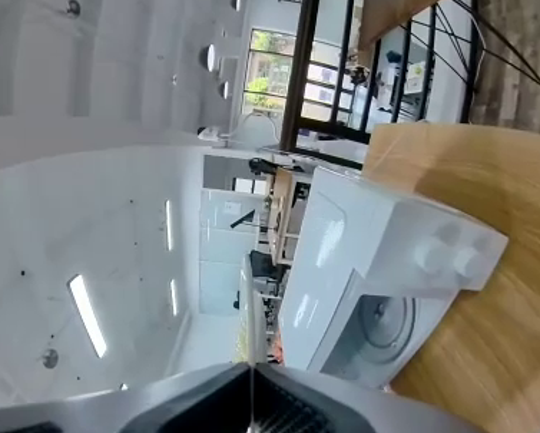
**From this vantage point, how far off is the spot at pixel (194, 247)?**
The spot at pixel (194, 247) has a depth from the camera of 5458 millimeters.

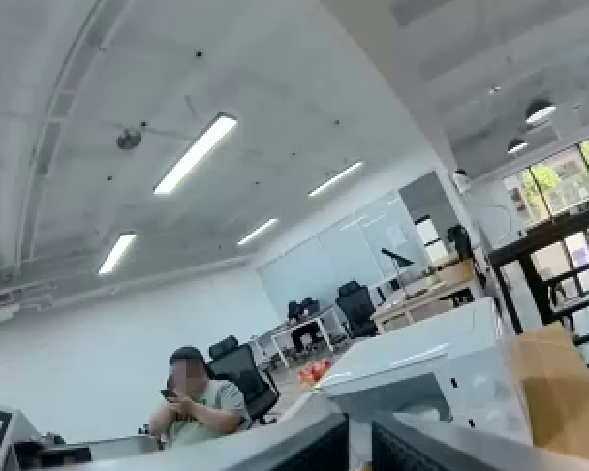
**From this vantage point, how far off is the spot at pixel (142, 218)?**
The spot at pixel (142, 218) has a depth from the camera of 4828 millimeters.

